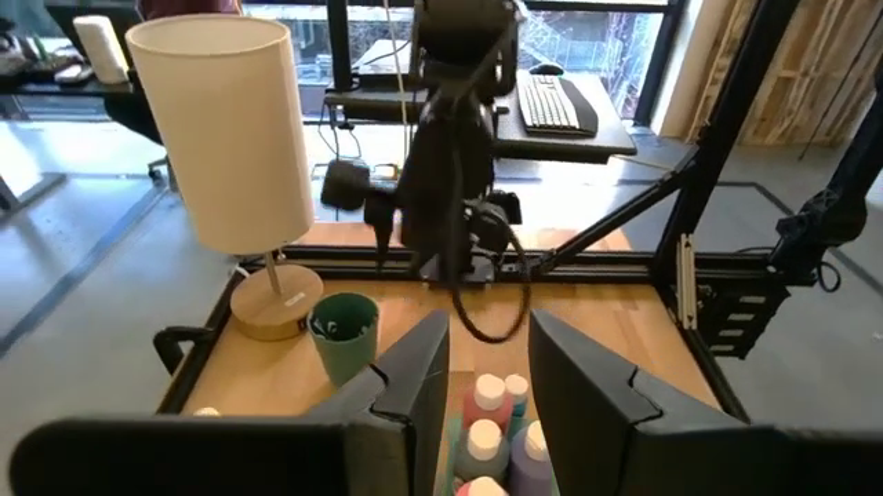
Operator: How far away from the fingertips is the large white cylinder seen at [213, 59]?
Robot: Measured from the fingertips, the large white cylinder seen at [213, 59] is 0.428 m away.
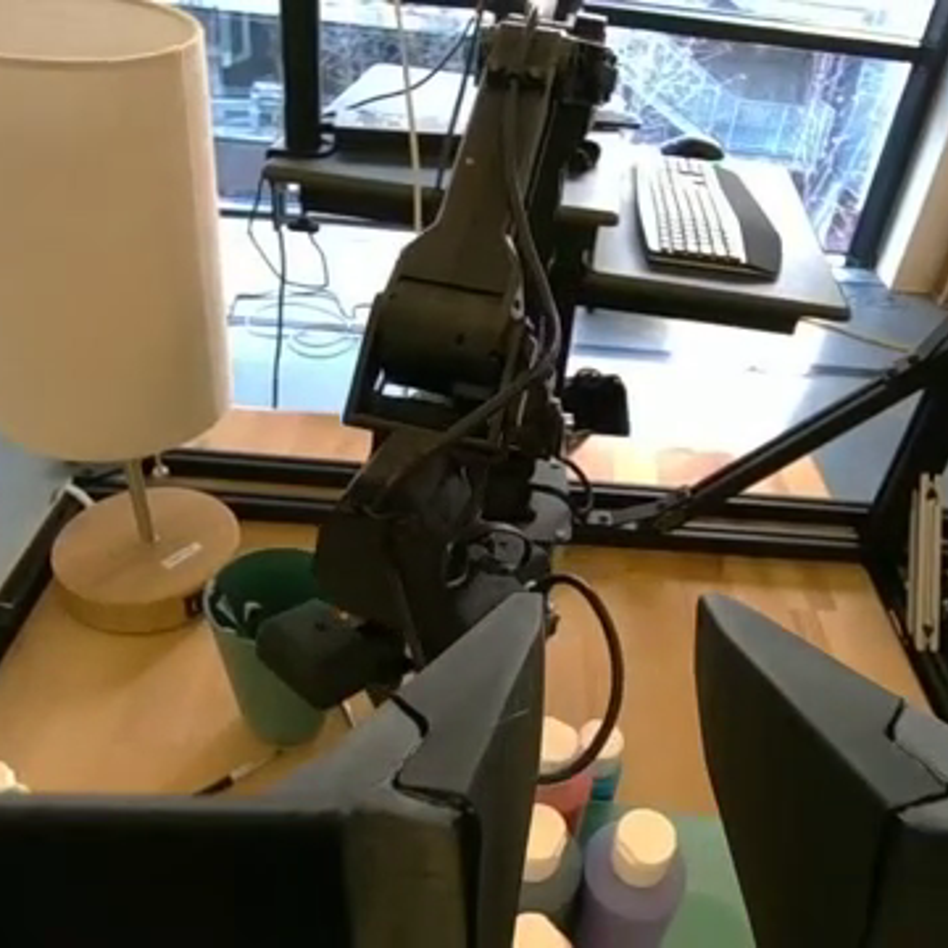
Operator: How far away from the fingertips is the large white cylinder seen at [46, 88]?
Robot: Measured from the fingertips, the large white cylinder seen at [46, 88] is 0.434 m away.
